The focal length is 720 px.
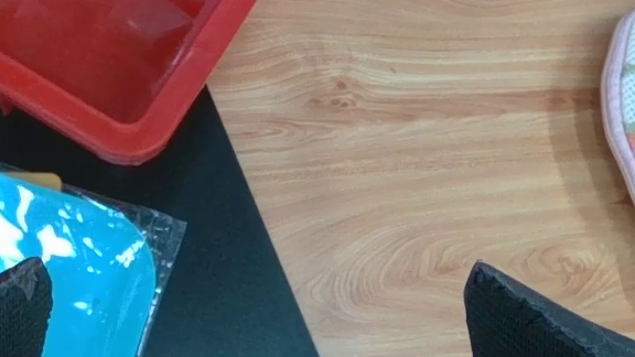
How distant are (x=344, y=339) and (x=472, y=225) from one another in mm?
101

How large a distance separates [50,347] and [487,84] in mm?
288

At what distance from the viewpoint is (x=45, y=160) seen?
1.131 ft

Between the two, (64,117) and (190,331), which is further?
(190,331)

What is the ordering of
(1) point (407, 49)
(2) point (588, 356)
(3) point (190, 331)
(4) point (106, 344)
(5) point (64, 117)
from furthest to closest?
(1) point (407, 49) > (3) point (190, 331) > (4) point (106, 344) > (5) point (64, 117) > (2) point (588, 356)

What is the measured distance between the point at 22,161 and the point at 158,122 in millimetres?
99

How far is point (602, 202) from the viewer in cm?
44.5

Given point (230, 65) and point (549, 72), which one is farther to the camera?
point (549, 72)

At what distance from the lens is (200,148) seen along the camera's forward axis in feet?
1.221

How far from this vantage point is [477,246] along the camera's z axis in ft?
1.354

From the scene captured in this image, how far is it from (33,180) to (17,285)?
0.206 m

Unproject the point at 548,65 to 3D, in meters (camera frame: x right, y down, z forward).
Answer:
(0.141, -0.070, 0.455)

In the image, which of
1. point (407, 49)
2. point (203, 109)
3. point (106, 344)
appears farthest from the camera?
point (407, 49)

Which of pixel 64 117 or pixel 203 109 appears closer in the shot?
pixel 64 117

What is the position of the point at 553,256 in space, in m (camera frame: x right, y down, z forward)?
(0.136, 0.045, 0.427)

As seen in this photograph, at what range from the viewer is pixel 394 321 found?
1.272 ft

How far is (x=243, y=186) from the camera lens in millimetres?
375

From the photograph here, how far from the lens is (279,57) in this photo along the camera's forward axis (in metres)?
0.399

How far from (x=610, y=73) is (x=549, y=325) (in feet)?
1.152

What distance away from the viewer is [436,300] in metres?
0.398

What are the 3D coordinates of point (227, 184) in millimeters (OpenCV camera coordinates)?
(-48, 3, 372)

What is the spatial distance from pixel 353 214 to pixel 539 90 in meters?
0.148

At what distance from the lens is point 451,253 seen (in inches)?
16.00
